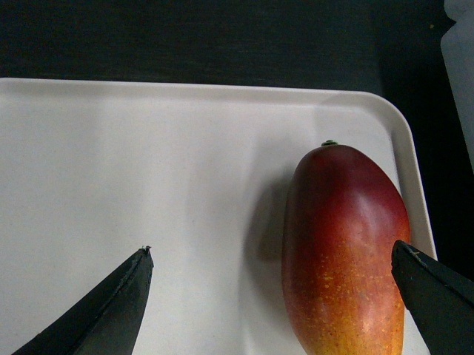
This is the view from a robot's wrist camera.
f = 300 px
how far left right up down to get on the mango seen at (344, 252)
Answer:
right: 3.5 cm, then down: 2.1 cm
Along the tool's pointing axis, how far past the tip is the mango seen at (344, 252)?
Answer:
about 2.0 cm
